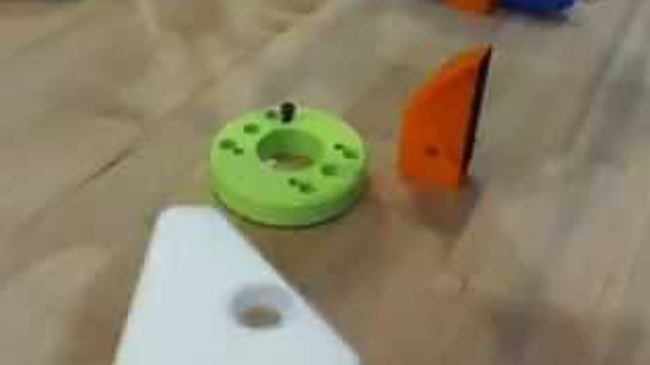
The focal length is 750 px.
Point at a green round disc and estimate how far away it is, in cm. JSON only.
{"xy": [287, 168], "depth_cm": 43.7}
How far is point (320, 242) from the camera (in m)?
0.395
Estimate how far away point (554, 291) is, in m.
0.377
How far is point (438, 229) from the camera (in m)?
0.407
